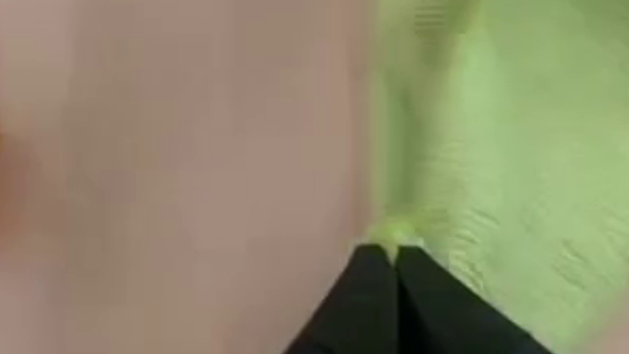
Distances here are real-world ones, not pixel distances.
### Distance of the spot at column 280, row 102 relative to the spot at column 502, row 104?
68 mm.

### Let me check the distance from the spot at column 30, row 198 to the spot at column 145, row 323.
50 mm.

### Camera distance of the spot at column 348, row 34?
224 mm.

### Can you tell how far the spot at column 140, row 11 is from the camera?
218 mm.

### The spot at column 140, row 11 and the spot at column 348, row 34: distance?
67 mm.

